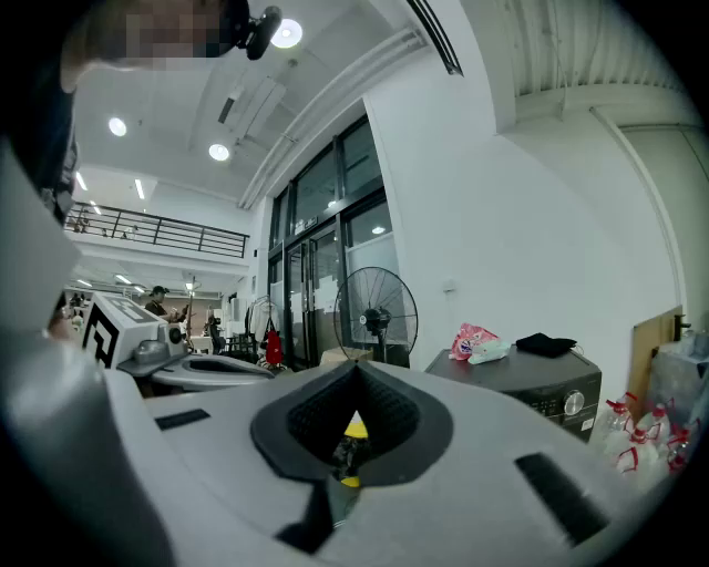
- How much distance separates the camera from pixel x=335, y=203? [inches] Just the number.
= 99.4
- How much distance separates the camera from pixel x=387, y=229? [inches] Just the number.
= 81.0
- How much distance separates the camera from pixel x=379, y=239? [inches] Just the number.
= 82.8
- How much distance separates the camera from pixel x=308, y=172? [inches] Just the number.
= 142.4
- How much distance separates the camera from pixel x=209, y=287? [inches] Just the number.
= 169.5
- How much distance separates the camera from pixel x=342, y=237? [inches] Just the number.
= 95.6
